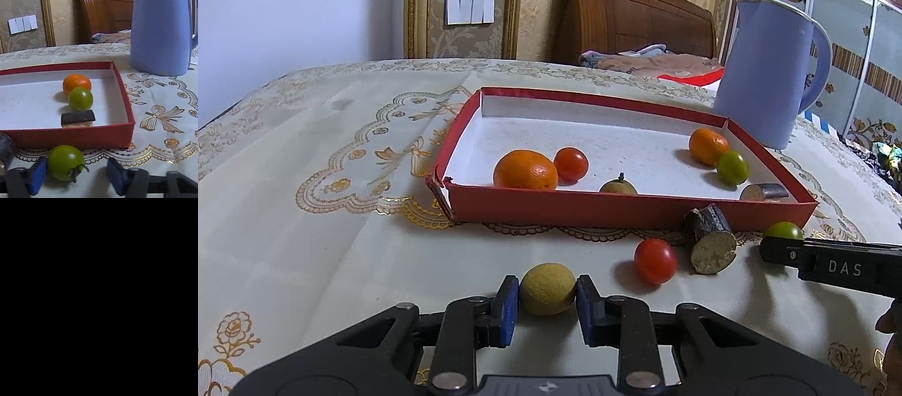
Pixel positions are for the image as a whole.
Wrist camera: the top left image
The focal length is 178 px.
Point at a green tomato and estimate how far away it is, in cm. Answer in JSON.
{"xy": [65, 166], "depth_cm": 14.5}
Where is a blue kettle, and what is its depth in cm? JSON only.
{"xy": [166, 23], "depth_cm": 29.2}
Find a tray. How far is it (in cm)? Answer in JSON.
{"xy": [58, 137], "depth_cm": 17.7}
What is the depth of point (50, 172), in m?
0.15
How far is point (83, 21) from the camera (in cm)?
112.4
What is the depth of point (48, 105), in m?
0.27
